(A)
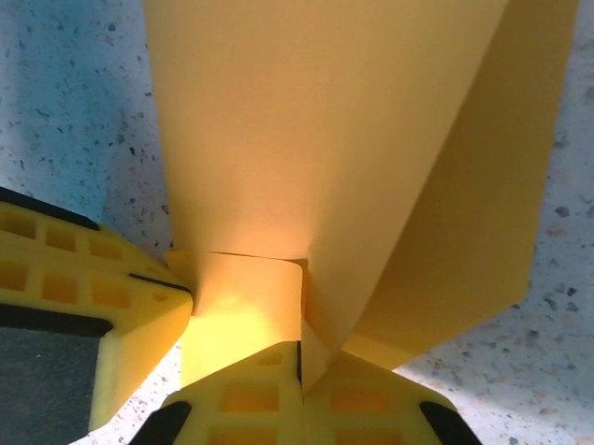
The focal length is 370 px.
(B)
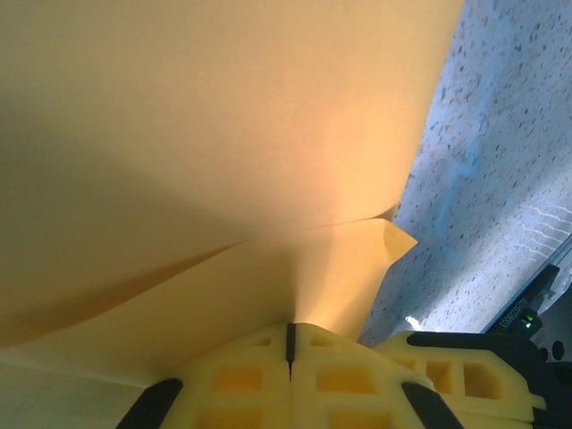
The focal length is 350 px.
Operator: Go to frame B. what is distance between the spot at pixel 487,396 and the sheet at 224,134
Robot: approximately 10.9 cm
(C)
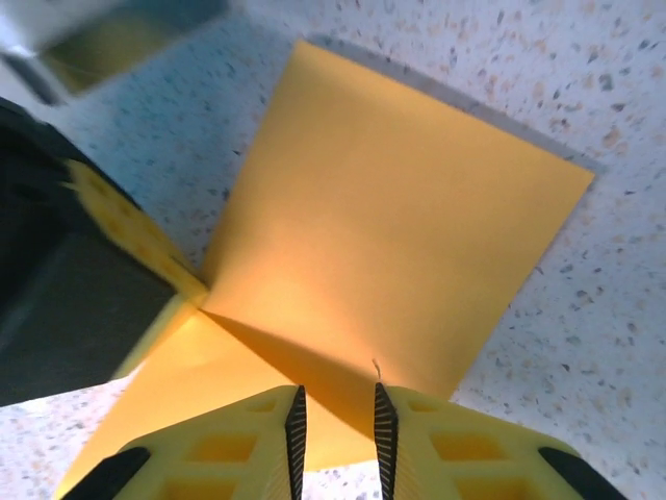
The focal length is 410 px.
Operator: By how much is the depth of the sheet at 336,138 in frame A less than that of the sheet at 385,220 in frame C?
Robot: 4.3 cm
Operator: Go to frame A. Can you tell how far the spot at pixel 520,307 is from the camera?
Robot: approximately 8.1 cm
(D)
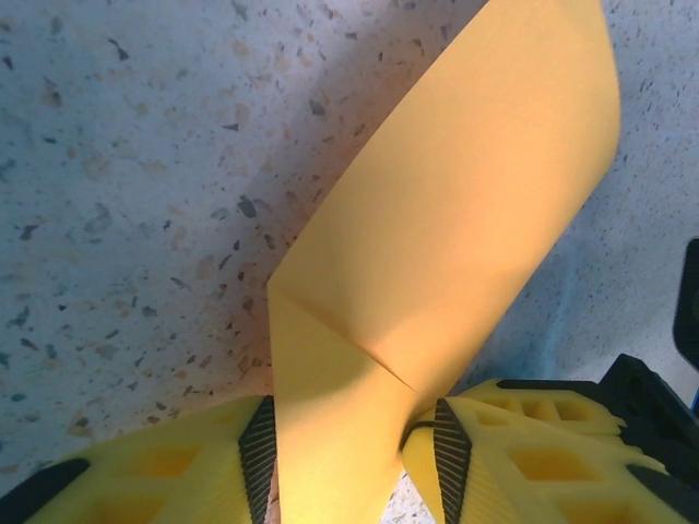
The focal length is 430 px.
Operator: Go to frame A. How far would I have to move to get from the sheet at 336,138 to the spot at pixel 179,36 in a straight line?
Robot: approximately 5.1 cm
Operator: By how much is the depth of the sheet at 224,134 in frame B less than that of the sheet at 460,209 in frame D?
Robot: 6.5 cm
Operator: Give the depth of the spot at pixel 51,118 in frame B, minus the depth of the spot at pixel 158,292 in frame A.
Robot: -6.5 cm
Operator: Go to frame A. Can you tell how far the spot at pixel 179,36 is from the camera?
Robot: approximately 9.8 cm
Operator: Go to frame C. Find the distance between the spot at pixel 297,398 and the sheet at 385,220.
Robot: approximately 6.9 cm
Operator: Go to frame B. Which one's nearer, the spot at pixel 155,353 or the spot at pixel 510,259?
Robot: the spot at pixel 155,353
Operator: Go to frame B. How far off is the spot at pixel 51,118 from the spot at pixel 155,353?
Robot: approximately 4.6 cm
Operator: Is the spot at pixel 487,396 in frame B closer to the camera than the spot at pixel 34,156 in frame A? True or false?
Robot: true
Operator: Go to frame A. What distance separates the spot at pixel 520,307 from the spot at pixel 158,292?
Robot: approximately 9.4 cm
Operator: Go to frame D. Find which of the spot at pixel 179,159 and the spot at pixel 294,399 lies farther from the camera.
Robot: the spot at pixel 294,399
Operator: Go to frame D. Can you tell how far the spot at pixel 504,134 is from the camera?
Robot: approximately 12.1 cm
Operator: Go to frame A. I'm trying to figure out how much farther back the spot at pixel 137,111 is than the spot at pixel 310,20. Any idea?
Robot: approximately 2.7 cm
